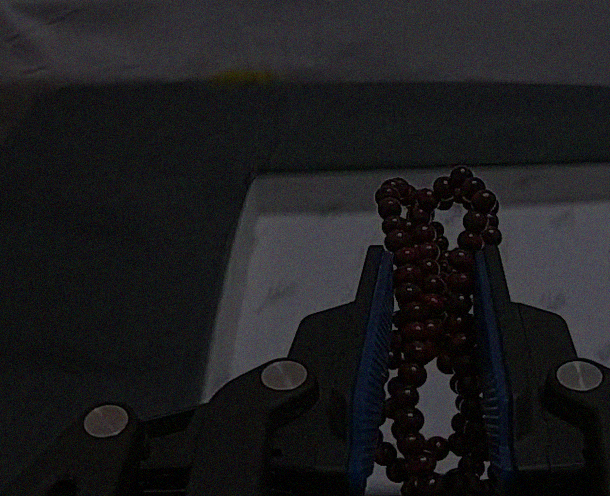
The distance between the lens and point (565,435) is 2.7 inches.
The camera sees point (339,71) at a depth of 22.0 inches.
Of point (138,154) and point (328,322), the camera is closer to point (328,322).
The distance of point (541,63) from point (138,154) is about 15.2 inches.
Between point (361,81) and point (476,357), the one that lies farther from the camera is point (361,81).
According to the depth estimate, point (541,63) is 20.2 inches from the camera.
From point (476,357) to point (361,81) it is 18.6 inches.
